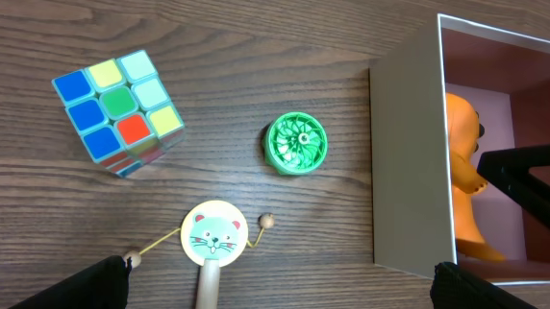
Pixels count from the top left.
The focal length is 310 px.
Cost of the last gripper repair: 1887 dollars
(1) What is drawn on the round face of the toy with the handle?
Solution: A cat-like animal face
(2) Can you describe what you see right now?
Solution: I see a wooden surface with a colourful puzzle cube, a round green object and a small drum rattle on it, next to an open box with something orange inside, and dark gripper parts at the edges.
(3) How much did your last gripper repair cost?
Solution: The last gripper repair cost 1887 dollars.
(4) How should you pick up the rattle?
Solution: Grip it gently by its handle
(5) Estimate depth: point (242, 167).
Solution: 261 millimeters
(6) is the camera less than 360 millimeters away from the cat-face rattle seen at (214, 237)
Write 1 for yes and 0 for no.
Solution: 1
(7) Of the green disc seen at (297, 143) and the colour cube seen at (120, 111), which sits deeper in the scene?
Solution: The green disc
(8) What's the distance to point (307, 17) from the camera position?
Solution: 306 millimeters
